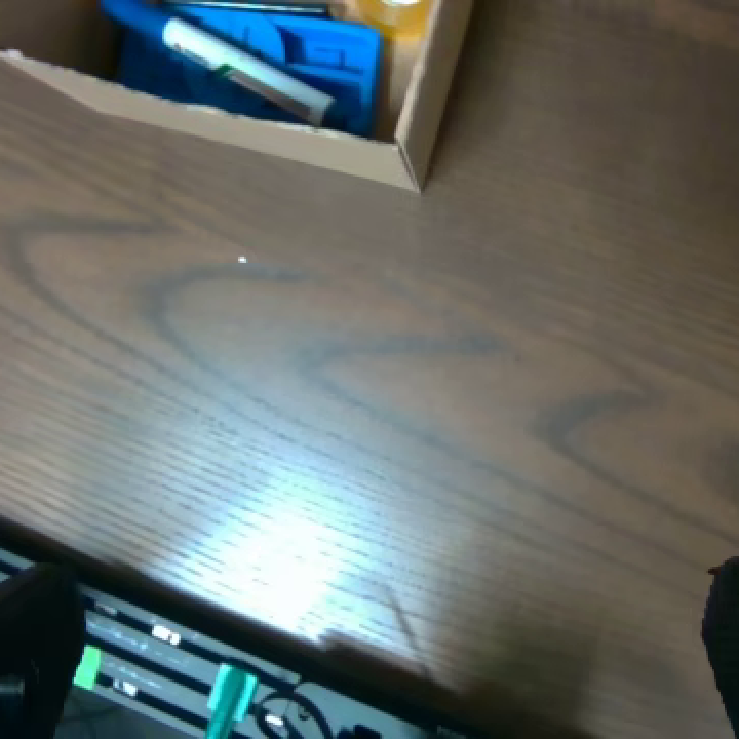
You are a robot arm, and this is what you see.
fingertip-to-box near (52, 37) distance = 13.2 inches
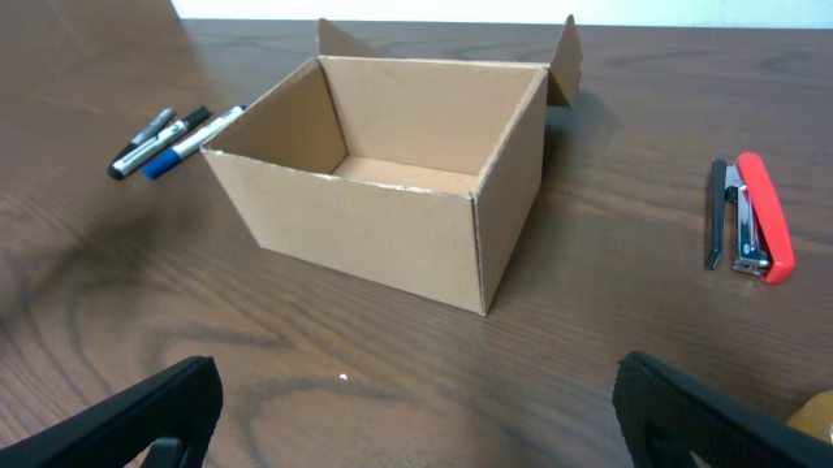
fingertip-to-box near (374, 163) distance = 12.6 inches
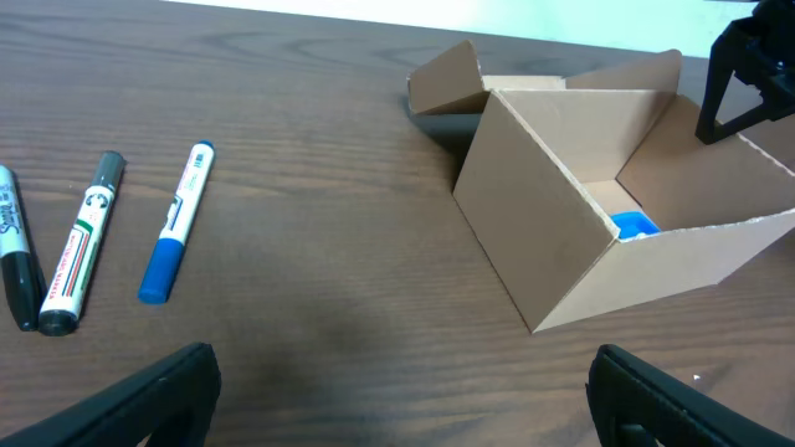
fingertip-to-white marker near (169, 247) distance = 8.0 inches
